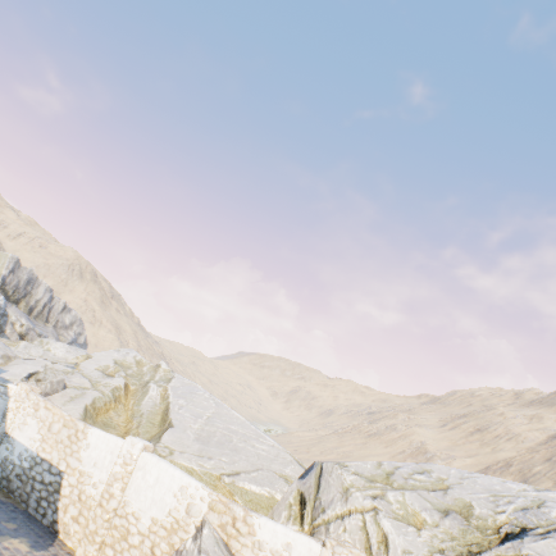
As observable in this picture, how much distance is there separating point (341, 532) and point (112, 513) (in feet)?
20.0

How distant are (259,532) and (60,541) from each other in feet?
20.6

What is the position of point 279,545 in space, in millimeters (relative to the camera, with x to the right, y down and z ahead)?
(17, 5775, 8534)

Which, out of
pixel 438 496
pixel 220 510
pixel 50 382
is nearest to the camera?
pixel 220 510

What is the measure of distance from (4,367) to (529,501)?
20481mm

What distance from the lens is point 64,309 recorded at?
4192 centimetres

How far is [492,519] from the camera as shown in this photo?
34.5ft

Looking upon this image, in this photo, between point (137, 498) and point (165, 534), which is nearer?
point (165, 534)

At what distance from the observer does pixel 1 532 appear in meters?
10.1

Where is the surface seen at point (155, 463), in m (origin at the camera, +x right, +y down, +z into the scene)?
(-3.38, 5.12, 10.82)

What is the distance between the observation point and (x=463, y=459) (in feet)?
200

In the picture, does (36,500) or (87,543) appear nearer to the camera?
(87,543)

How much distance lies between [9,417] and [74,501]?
4975 millimetres

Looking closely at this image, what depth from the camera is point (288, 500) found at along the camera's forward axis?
11231 millimetres

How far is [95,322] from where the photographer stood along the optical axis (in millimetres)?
74414

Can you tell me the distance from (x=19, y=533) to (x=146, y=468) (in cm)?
377

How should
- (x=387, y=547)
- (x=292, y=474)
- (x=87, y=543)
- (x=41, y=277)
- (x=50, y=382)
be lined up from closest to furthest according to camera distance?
1. (x=387, y=547)
2. (x=87, y=543)
3. (x=292, y=474)
4. (x=50, y=382)
5. (x=41, y=277)

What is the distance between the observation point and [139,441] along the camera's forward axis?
1131 centimetres

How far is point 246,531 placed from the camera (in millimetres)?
8974

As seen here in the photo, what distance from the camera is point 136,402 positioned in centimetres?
1933

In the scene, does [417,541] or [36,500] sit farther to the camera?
[36,500]

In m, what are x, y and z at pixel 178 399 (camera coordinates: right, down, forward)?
(-4.87, 5.97, 19.40)

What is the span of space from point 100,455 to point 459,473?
11.5m
